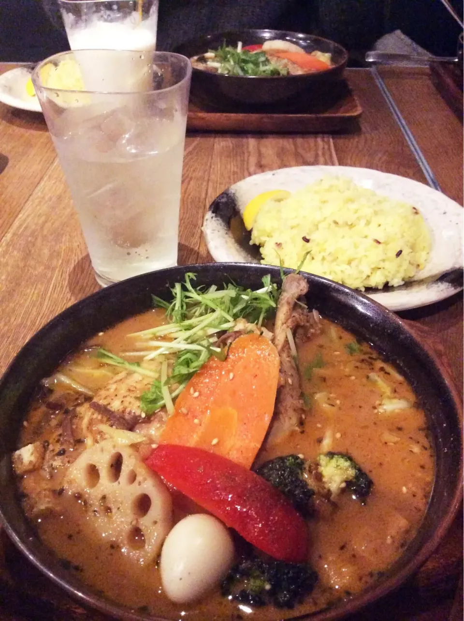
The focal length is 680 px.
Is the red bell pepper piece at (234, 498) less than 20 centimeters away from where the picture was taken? no
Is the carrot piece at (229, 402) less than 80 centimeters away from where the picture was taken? yes
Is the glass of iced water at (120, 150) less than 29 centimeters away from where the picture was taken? no
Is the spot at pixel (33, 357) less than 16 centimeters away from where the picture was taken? no
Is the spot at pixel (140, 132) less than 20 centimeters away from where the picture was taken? no
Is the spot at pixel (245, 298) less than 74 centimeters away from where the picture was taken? yes
